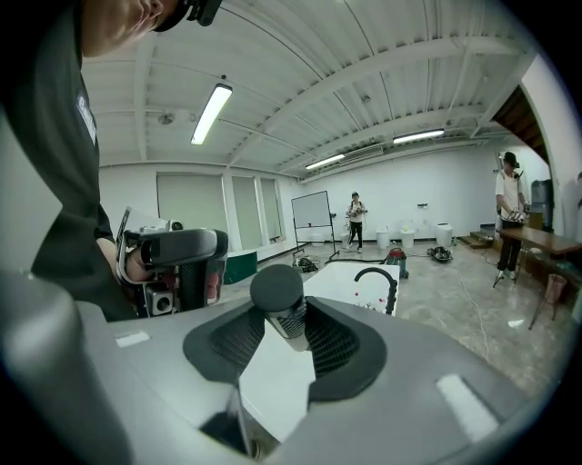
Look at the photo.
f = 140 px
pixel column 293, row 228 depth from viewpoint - 208.5 in
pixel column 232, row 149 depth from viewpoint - 113.4 in
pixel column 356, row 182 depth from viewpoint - 172.6 in
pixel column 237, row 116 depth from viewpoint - 72.5 in
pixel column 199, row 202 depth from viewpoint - 119.7 in
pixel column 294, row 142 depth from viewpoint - 119.5 in
